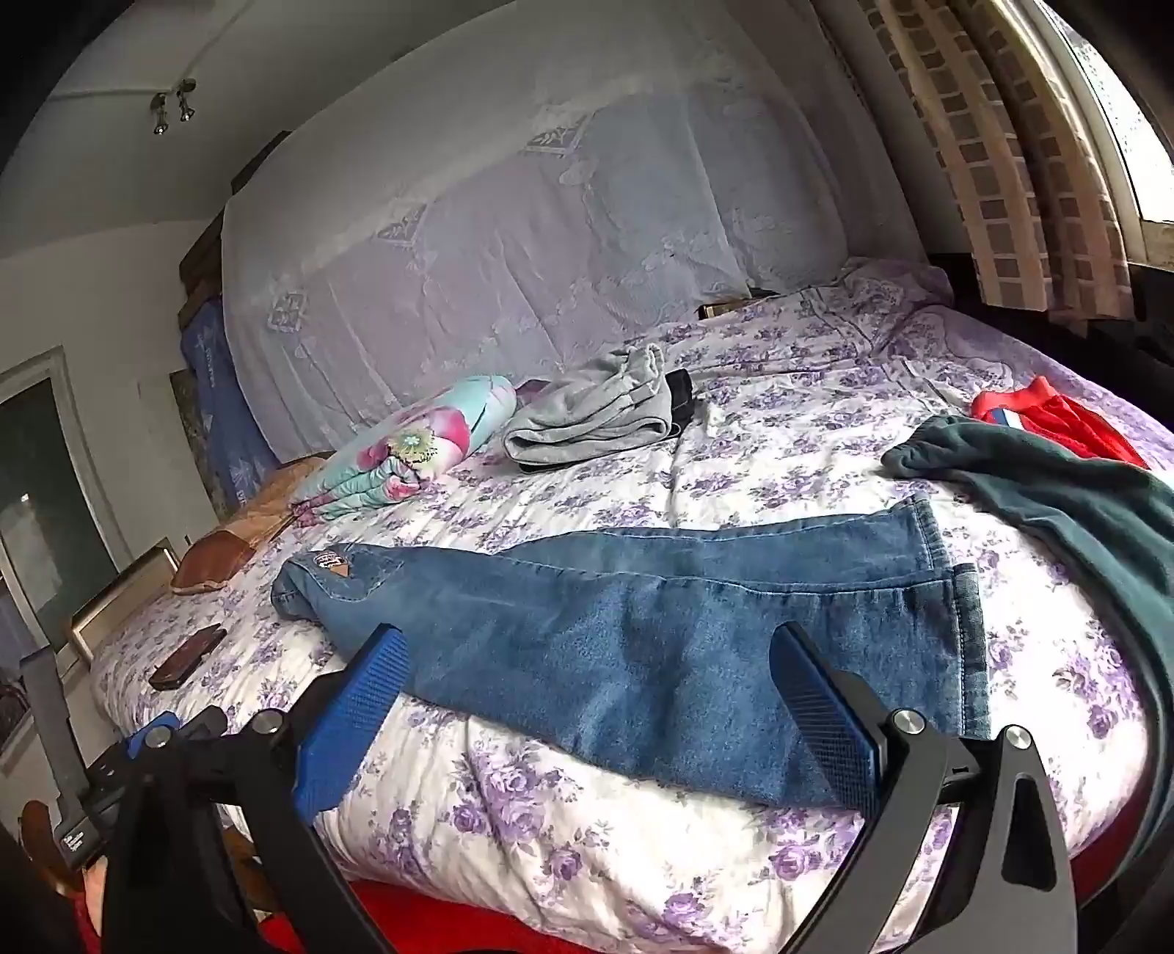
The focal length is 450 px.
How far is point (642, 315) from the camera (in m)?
0.896
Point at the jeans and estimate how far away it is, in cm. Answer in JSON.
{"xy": [624, 632], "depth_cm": 26.9}
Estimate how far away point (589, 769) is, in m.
0.197
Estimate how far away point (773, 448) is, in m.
0.472
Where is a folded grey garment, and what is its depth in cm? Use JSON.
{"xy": [594, 419], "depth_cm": 62.3}
